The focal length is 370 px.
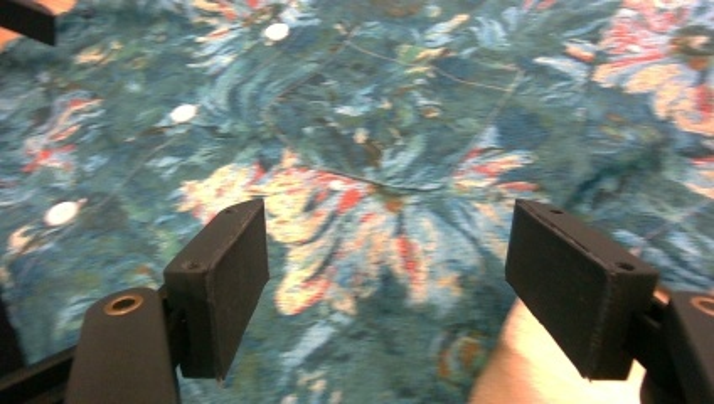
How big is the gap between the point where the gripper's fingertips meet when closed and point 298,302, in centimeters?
4.5

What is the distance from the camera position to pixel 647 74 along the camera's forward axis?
16.0cm

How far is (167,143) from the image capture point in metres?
0.195

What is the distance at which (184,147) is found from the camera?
0.192m

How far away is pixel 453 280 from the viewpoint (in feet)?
0.407

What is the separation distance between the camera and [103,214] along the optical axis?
172mm

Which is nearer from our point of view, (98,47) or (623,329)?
(623,329)

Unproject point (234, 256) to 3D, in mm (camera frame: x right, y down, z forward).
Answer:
(-25, 11, 76)

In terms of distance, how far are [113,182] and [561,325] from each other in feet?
0.659

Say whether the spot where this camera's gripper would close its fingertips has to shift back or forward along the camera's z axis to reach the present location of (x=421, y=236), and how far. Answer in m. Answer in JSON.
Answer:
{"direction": "forward", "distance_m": 0.022}

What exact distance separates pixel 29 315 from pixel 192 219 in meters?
0.071

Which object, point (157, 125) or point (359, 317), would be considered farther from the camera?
point (157, 125)

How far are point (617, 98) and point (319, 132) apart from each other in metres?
0.135

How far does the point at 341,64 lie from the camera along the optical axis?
0.213m

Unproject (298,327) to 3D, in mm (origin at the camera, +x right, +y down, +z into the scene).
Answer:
(-20, 43, 125)

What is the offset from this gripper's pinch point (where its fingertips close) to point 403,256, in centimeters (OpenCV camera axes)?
(0.8, 1.3, 1.7)

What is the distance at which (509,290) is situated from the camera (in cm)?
11.9

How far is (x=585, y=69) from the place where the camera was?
0.172 meters

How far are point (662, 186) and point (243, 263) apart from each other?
153 millimetres

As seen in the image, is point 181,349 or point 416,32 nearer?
point 181,349

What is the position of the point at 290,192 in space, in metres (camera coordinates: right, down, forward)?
(-0.028, -0.004, 0.158)

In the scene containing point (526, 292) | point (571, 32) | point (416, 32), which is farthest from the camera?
point (416, 32)

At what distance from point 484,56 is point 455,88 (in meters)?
0.029

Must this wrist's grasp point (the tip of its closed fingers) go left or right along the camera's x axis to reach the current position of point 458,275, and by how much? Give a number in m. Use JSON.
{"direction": "right", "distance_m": 0.026}

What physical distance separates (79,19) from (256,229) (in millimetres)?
305

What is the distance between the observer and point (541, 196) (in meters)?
0.142

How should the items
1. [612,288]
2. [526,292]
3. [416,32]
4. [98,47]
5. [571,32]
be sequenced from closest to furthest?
[612,288], [526,292], [571,32], [416,32], [98,47]
